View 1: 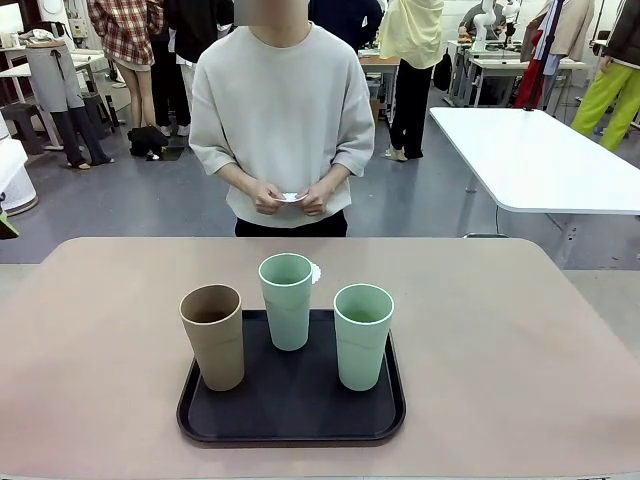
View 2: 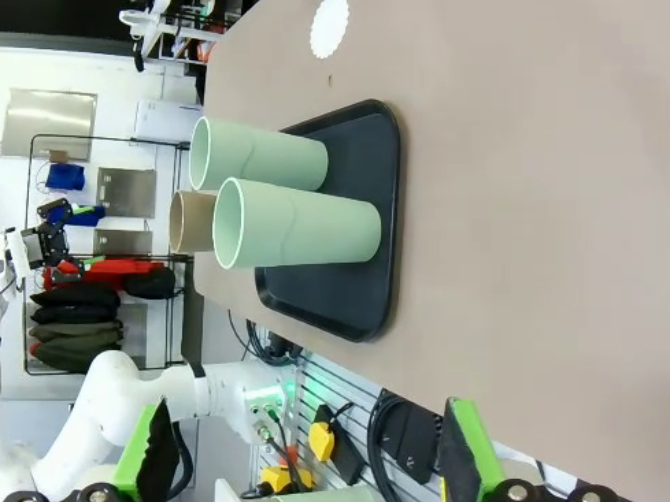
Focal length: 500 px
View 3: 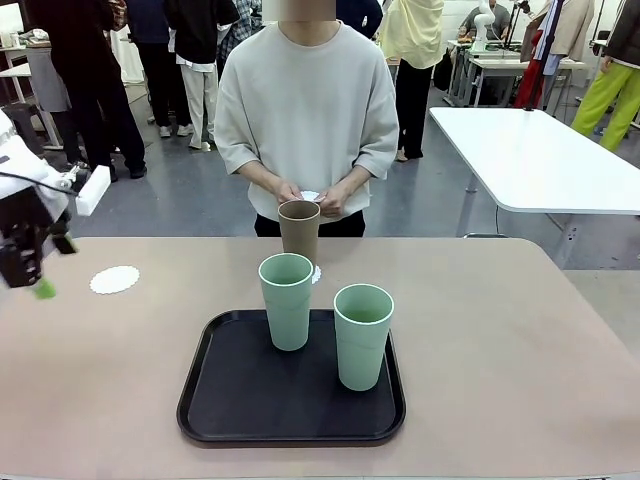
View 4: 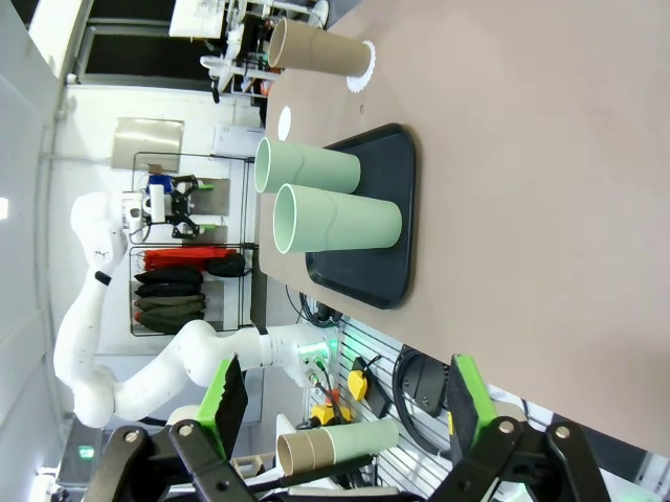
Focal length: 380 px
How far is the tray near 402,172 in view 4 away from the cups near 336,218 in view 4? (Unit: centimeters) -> about 12.5 centimetres
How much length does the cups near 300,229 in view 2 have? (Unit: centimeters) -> about 17.4 centimetres
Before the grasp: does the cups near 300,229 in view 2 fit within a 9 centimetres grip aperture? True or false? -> true
